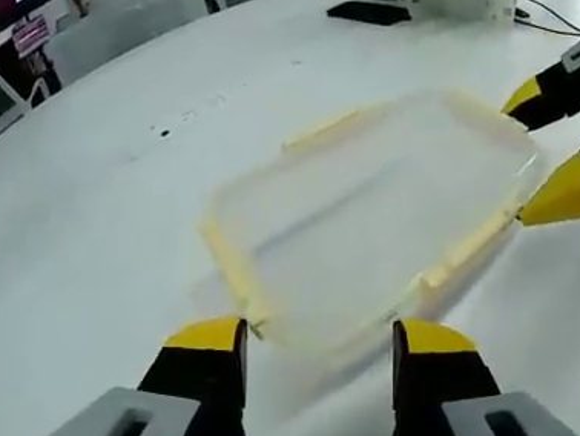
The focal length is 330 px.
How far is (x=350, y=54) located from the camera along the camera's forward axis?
41.2cm

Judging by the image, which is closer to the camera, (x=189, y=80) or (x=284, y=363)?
(x=284, y=363)

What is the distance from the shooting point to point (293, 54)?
0.447 m

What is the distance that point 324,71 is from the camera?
1.274 ft

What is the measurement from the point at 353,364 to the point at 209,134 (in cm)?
27.6

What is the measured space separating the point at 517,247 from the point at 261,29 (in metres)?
0.598

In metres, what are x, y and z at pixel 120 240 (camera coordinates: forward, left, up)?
(0.264, 0.152, -0.024)

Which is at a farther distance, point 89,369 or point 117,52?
point 117,52

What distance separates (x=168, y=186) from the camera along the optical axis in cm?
29.8

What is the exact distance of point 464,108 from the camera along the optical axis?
184mm

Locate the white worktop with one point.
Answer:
(66, 252)

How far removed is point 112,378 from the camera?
180 millimetres

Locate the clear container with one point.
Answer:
(365, 221)

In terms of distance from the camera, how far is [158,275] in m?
0.231

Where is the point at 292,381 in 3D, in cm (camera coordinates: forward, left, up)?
(16.6, 0.1, -9.2)

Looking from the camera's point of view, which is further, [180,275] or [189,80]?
[189,80]

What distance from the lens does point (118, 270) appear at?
0.789 feet

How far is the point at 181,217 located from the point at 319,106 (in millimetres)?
185

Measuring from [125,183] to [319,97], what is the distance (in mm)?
237
